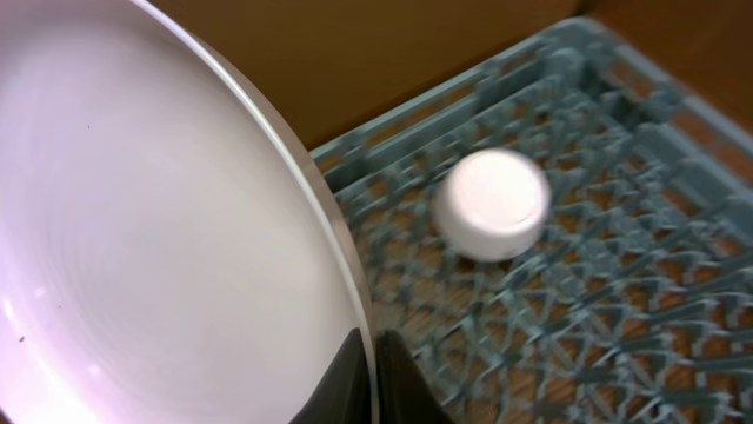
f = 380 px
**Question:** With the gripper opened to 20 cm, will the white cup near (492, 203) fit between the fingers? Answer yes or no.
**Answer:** Yes

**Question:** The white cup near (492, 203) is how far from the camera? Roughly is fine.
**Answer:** Around 38 cm

